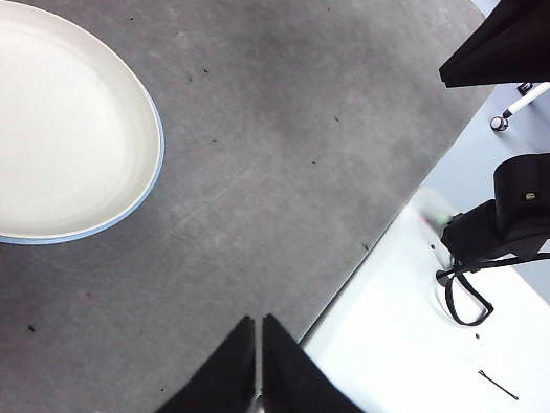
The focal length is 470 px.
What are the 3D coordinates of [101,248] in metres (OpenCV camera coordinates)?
(-0.133, 0.033, 0.360)

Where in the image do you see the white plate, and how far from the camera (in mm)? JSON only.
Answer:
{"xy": [16, 116], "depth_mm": 341}

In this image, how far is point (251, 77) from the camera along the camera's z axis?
0.53 metres

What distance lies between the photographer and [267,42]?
0.56 meters

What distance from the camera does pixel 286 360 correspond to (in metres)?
0.10

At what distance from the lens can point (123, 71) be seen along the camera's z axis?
386 millimetres

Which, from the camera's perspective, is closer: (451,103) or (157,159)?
(157,159)

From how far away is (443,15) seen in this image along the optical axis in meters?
0.82

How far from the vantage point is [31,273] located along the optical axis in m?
0.33

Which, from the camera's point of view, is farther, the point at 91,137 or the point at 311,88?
the point at 311,88

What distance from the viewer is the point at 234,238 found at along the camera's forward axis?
427 mm

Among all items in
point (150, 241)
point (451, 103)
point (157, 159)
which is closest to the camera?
point (157, 159)

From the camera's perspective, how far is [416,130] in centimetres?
63.9

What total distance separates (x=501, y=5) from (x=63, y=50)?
317 mm

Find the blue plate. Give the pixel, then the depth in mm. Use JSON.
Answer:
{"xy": [33, 240], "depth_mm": 300}

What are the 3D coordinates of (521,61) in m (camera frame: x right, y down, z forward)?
(0.140, -0.083, 0.279)

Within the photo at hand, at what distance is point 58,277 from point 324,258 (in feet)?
0.80

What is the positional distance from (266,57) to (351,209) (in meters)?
0.20

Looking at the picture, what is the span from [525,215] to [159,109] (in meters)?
0.36
